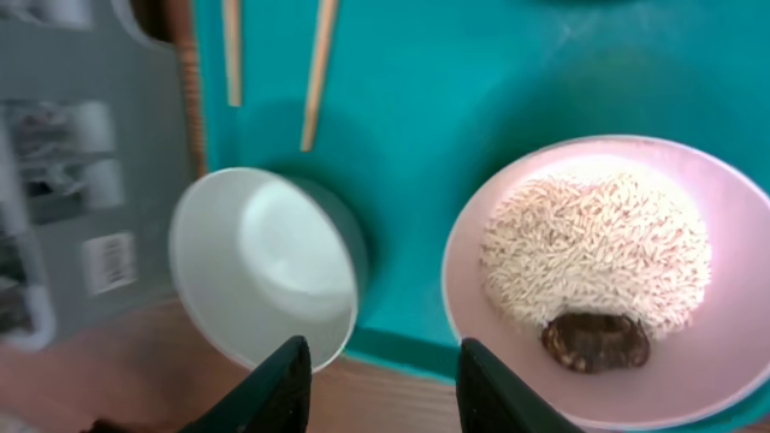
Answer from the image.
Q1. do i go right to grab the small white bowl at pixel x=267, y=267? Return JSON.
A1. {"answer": false}

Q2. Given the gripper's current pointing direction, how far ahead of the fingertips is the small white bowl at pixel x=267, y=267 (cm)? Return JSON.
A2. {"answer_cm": 15.1}

